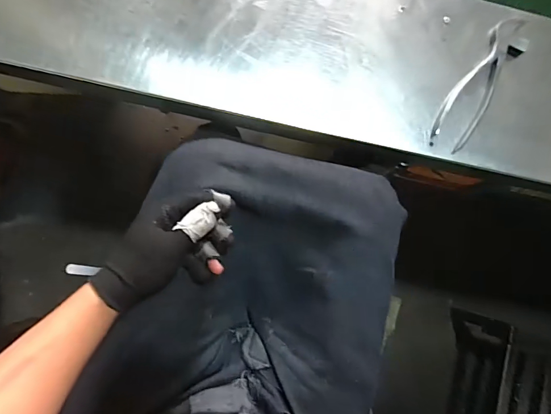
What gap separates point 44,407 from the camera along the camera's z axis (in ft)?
1.053

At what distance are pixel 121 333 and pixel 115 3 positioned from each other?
0.382 meters

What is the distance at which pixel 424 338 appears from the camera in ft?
4.203

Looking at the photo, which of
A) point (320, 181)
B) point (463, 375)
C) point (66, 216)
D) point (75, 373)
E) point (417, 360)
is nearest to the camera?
point (75, 373)

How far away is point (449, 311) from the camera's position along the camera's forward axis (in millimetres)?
1197

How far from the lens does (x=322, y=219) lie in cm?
41.4

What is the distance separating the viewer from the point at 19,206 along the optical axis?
0.979 meters

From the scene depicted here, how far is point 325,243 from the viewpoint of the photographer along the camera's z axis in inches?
16.37

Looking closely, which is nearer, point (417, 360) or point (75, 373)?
point (75, 373)

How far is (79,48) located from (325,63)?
285 millimetres

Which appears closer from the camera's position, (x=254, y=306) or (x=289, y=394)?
(x=289, y=394)

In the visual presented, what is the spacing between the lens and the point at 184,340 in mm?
441

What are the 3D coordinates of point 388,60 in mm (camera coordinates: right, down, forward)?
(140, -180, 458)

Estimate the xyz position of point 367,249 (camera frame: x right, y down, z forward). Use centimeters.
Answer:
(10.3, 4.8, 41.3)

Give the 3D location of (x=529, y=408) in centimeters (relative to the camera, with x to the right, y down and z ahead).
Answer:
(64.3, 50.8, 93.9)

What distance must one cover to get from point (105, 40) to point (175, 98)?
9.9cm

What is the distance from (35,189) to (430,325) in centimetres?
128.0

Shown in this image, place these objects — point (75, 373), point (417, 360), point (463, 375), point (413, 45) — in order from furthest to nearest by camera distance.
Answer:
point (417, 360) → point (463, 375) → point (413, 45) → point (75, 373)

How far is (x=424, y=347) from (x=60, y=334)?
1242 millimetres

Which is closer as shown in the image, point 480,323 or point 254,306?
point 254,306

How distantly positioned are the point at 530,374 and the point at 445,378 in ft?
0.941

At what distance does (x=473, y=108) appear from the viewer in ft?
1.527

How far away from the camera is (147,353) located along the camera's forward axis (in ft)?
1.442
